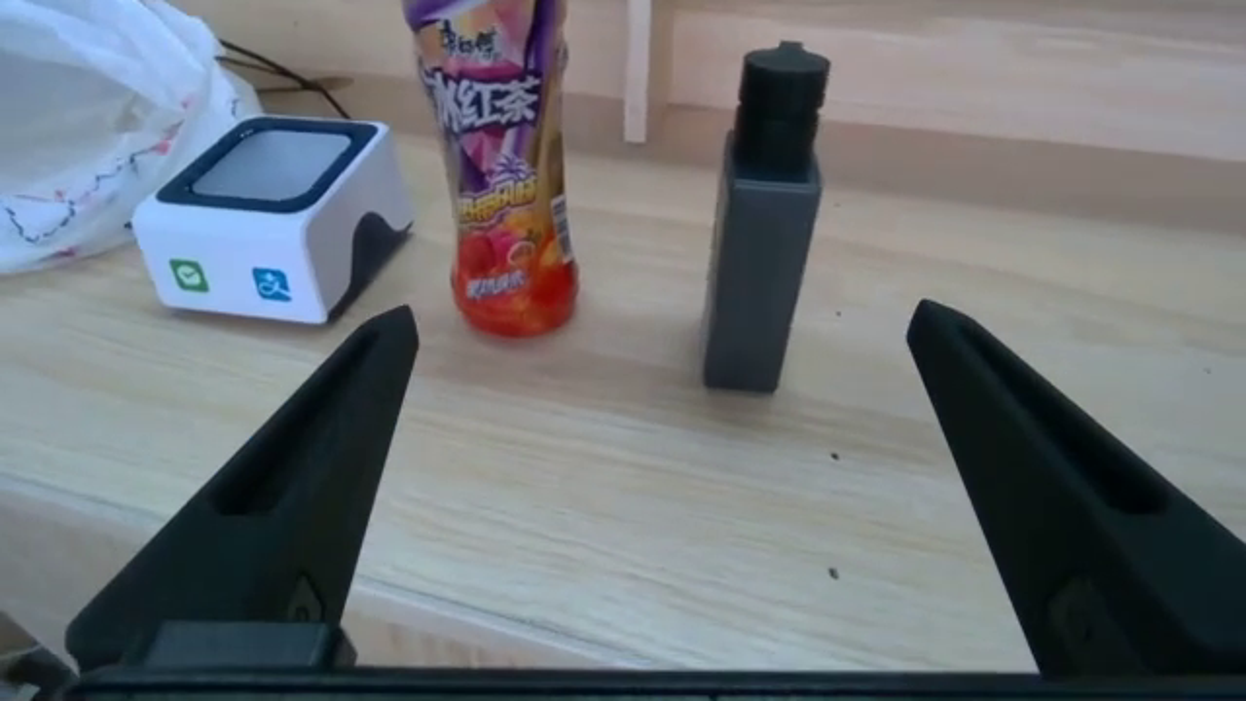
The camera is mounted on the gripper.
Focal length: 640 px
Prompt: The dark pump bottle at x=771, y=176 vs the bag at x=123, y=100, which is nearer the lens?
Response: That's the dark pump bottle.

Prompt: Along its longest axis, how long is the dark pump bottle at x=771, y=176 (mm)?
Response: It measures roughly 143 mm.

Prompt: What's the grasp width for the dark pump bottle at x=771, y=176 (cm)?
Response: Looks like 3.6 cm.

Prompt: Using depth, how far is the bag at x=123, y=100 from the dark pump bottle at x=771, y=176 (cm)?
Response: It comes to 57.3 cm.

